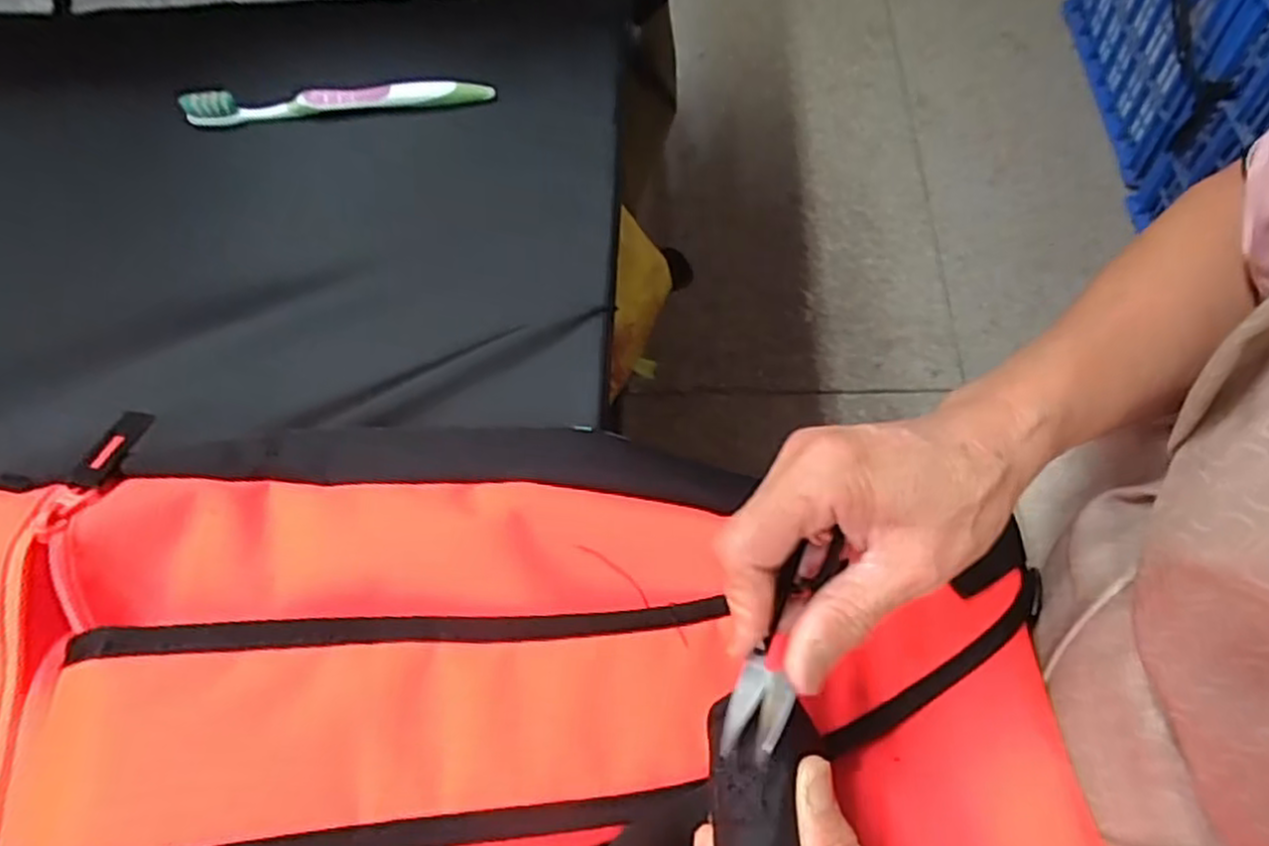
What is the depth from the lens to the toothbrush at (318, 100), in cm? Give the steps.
Edge pixels: (183, 112), (496, 96)
True size parallel to the image plane ≈ 19.9 cm
Size in pixels = √((496 - 183)² + (112 - 96)²) = 313 px
Focal length ≈ 760 px
Depth = focal length · true size / size in pixels = 760 · 19.9 / 313 = 48.3 cm
